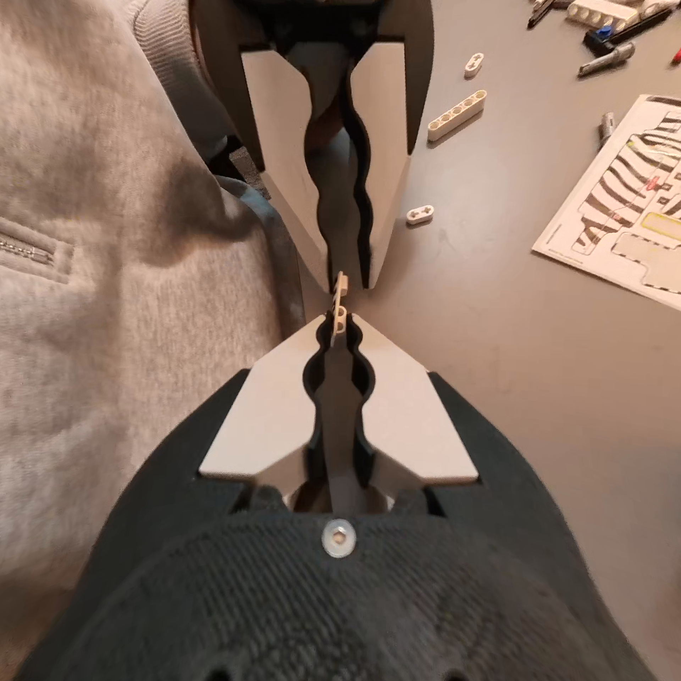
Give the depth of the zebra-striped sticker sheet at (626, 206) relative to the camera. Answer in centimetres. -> approx. 13.8 centimetres
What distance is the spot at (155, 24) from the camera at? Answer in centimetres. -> approx. 16.9 centimetres
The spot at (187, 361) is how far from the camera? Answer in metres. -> approx. 0.152 metres
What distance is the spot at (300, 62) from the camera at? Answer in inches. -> approx. 5.3 inches
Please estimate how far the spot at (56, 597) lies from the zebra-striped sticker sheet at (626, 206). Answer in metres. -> approx. 0.292 metres
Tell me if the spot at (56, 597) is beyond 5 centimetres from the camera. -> yes
